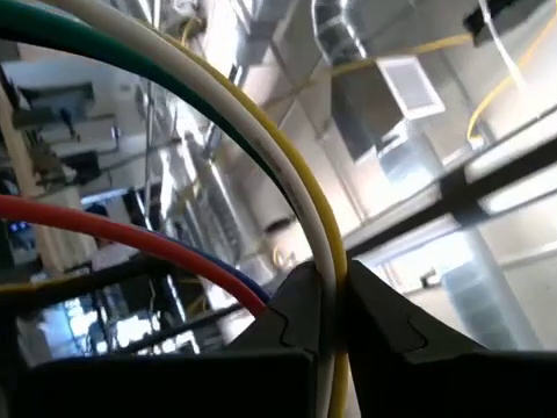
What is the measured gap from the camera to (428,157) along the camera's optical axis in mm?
2102

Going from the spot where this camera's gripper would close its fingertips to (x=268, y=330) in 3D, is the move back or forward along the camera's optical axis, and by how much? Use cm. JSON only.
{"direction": "back", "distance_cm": 4.5}

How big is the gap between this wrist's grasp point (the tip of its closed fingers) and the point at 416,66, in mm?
2338

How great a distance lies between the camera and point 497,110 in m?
1.963

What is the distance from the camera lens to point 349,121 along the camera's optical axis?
2.354 metres

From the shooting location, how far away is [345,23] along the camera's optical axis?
2.297m

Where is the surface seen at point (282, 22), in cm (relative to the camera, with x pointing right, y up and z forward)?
(4.1, 169.3, 342.1)

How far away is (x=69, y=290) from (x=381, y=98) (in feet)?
5.872

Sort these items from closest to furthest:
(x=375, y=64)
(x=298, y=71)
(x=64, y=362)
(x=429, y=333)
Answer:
1. (x=64, y=362)
2. (x=429, y=333)
3. (x=375, y=64)
4. (x=298, y=71)

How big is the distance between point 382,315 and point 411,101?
84.91 inches

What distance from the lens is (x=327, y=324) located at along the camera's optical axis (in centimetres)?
9.3

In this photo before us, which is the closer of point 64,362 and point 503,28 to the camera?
point 64,362

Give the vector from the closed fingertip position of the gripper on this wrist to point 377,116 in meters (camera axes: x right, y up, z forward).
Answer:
(0.555, 0.549, 2.023)

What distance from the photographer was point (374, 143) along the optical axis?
7.269 ft

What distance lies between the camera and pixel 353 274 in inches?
3.61

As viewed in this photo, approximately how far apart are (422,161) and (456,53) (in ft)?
2.066

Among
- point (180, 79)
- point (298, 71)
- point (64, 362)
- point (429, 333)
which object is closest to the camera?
point (64, 362)

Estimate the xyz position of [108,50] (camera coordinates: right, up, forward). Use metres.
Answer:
(-0.037, 0.035, 0.084)

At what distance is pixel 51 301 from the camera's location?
0.859m

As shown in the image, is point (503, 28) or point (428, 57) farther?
point (428, 57)

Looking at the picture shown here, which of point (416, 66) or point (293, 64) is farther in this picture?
point (293, 64)

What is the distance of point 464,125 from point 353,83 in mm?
694

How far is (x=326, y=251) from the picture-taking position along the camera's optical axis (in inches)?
3.64

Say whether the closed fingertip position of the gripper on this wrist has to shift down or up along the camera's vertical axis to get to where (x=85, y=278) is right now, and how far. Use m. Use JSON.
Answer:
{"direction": "down", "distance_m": 0.142}

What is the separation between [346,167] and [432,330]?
10.307ft

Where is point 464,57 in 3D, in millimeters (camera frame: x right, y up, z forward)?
(1030, 837, 2017)

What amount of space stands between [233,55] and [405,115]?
2287 millimetres
